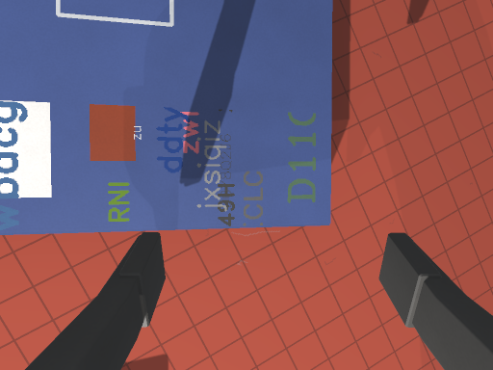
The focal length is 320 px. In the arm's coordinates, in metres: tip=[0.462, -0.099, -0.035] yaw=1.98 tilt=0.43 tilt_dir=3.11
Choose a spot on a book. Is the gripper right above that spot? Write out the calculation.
Book: at (164, 115)
Spot straight below the gripper: (245, 231)
Gap right in the image ≈ -0.040 m
Gap up in the image ≈ 0.056 m
Image right, in the arm's axes = (cos(yaw), sin(yaw)) = (cos(1.98), sin(1.98)) = (-0.398, 0.917)
Image up, in the arm's axes = (-sin(yaw), cos(yaw)) = (-0.917, -0.398)
Move = gap right × image right + gap up × image up = -0.040 × (-0.398, 0.917) + 0.056 × (-0.917, -0.398) = (-0.035, -0.059) m
Target = tip + move = (0.462, -0.099) + (-0.035, -0.059) = (0.427, -0.158) m
Length of the move = √((-0.035)² + (-0.059)²) = 0.069 m
Lined up (within 0.02 m)? 0.069 ≥ 0.02, so no
